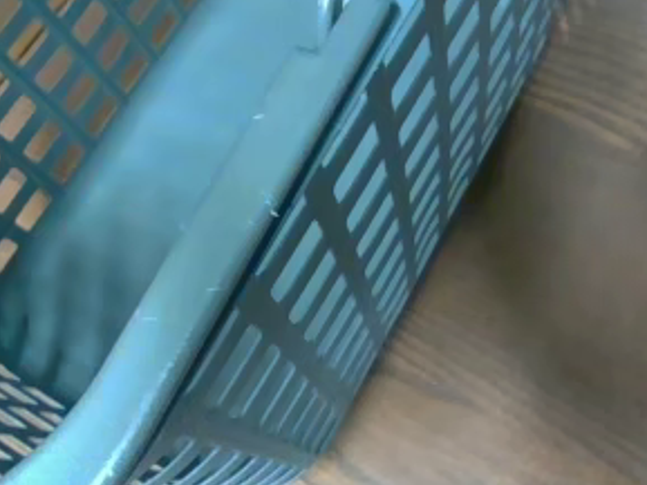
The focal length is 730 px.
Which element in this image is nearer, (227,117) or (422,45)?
(422,45)

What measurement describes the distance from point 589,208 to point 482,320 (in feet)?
0.301

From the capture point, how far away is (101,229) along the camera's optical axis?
46.1 centimetres

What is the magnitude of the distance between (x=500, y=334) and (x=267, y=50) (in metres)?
0.240

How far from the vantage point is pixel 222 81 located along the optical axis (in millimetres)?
487

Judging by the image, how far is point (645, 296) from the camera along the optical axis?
38.8cm

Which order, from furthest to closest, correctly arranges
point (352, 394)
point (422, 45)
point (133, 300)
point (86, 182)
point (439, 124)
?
point (86, 182) → point (133, 300) → point (352, 394) → point (439, 124) → point (422, 45)

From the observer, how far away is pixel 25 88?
420 millimetres

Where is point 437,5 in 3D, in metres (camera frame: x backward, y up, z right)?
(-0.226, 0.072, 0.035)

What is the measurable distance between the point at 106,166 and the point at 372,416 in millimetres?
234

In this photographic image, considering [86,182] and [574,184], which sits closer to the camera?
[574,184]

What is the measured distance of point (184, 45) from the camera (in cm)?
50.0

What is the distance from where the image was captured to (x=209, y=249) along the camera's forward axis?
14.6cm

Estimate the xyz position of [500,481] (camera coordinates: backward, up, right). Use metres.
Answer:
(-0.367, -0.125, 0.092)

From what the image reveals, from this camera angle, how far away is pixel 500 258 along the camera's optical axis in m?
0.417

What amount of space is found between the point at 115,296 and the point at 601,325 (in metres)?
0.280

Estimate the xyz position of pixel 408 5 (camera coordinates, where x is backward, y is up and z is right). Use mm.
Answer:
(-170, 54, 20)

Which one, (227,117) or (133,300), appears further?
(227,117)

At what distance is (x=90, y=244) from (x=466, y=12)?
0.956 ft

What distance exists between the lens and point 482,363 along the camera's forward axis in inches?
15.53

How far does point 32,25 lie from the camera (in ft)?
1.361

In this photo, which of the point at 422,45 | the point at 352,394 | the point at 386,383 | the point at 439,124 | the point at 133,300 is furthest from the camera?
the point at 133,300

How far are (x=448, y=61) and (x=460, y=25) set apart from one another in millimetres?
13
